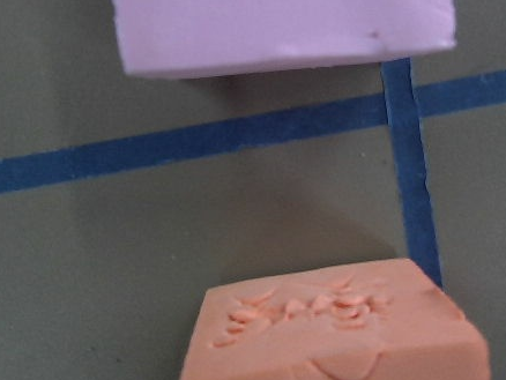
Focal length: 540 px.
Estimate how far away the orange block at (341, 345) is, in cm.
11.3
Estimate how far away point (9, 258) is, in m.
0.155
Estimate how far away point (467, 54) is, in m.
0.159
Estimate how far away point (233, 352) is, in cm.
11.2
